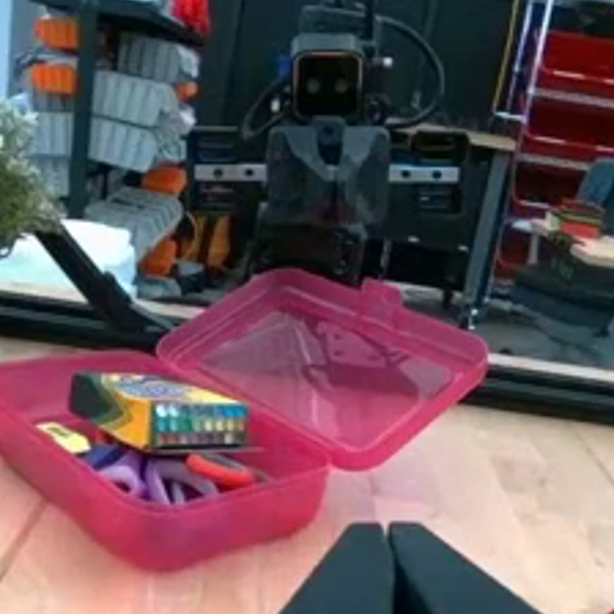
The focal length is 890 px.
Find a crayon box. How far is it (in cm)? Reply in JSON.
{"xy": [160, 412], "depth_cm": 50.1}
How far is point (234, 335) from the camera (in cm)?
65.5
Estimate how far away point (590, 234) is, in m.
2.831
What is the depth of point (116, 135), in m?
2.716
